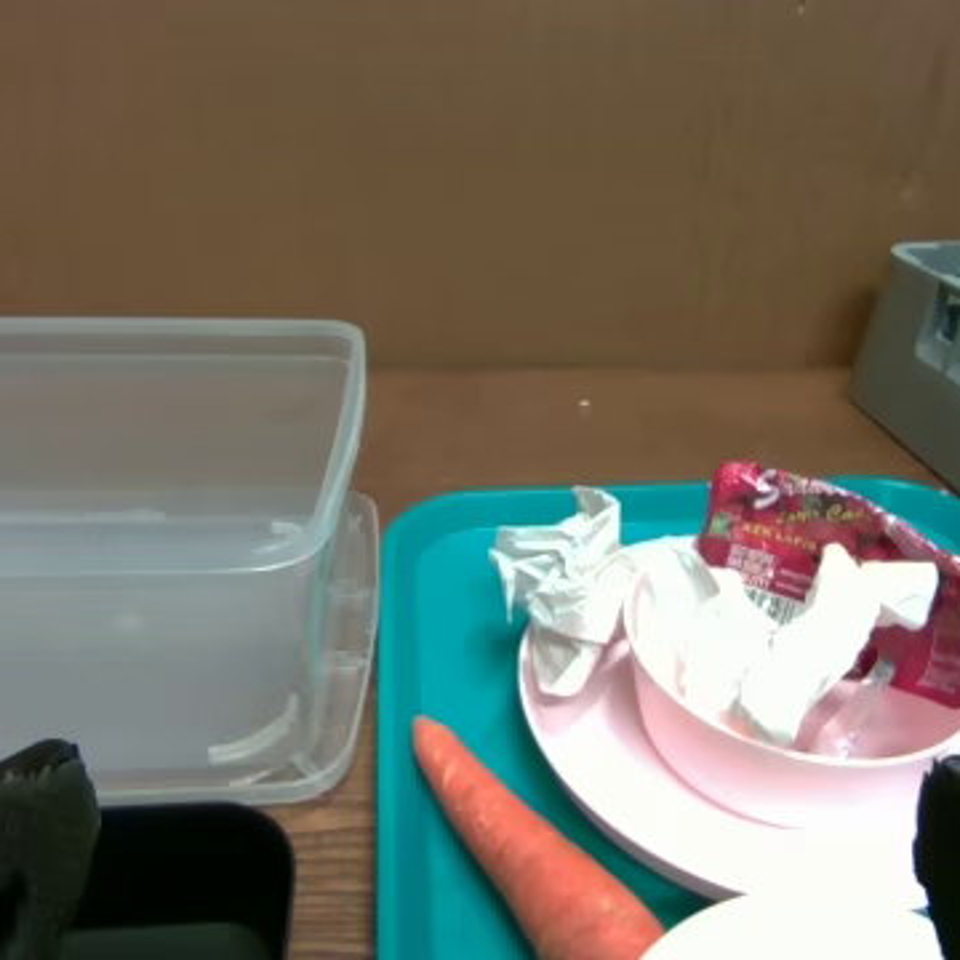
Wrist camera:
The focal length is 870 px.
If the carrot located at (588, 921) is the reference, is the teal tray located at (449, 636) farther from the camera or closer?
Farther

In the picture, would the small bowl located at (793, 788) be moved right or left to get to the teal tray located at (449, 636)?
Left

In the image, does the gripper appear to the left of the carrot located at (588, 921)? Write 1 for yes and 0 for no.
1

